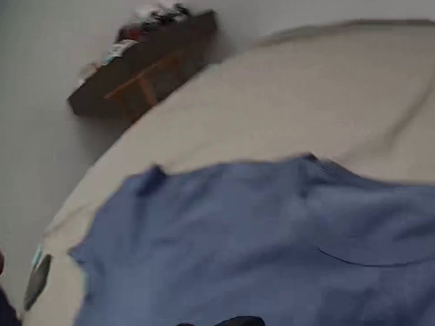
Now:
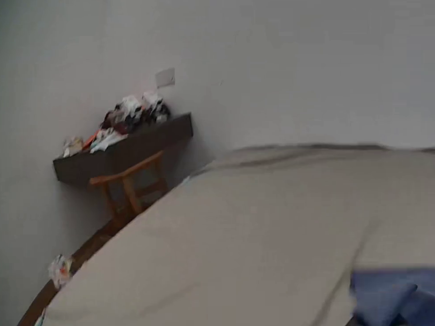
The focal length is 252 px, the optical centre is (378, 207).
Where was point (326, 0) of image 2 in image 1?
out of view
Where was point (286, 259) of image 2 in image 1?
[336, 98]
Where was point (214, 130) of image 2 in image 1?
[239, 22]
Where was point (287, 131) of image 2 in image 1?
[323, 10]
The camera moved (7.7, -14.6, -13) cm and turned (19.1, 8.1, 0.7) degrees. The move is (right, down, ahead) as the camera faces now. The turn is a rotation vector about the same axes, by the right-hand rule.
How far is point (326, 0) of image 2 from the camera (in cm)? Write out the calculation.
In image 1: out of view, so can't triangulate
Depth ≈ 87.6 cm
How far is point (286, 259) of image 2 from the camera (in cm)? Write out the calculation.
In image 1: (336, 98)
Lens distortion: too large to triangulate
Depth ≈ 49.1 cm
